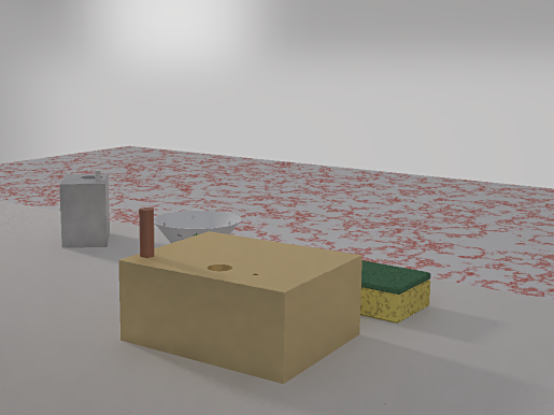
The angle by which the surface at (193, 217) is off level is 53°.
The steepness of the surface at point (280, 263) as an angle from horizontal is 0°.
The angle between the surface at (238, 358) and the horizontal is 90°.
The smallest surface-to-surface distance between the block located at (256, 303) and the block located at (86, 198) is 25.3 cm.
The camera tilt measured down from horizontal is 11°.
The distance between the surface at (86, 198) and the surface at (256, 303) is 44.0 cm.
